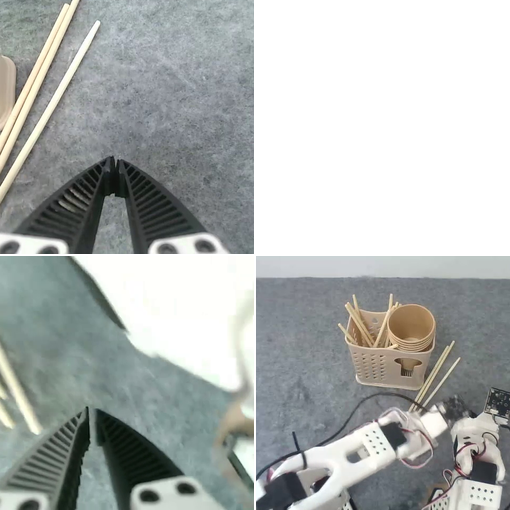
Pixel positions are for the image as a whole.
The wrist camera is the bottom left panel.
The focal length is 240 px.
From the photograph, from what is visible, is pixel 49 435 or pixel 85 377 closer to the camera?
pixel 49 435

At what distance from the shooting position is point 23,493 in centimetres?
7.3

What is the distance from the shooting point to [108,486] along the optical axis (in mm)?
162

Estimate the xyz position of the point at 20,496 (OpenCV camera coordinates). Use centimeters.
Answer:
(-3.2, 3.4, 7.1)

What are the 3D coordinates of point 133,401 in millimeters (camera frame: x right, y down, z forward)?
(4, 13, 164)

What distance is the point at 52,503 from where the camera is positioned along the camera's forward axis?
73 mm

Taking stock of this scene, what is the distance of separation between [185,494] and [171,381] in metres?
0.097

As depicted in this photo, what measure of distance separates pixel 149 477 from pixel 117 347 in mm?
100

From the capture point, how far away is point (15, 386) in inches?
6.34

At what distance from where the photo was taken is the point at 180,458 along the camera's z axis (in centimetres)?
16.2

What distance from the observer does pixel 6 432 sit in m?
0.163

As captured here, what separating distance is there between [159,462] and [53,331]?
11.9 centimetres

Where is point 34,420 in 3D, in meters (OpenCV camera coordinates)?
(-0.064, 0.026, 0.163)

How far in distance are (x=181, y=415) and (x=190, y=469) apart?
3.6 centimetres

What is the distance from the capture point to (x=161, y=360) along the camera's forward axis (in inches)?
6.47

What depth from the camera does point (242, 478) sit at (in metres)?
0.158

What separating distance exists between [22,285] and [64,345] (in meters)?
0.052

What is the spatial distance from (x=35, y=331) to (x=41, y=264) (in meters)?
0.047

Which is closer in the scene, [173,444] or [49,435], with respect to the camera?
[49,435]

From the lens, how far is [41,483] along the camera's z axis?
0.263ft

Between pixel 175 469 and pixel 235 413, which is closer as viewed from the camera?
pixel 175 469
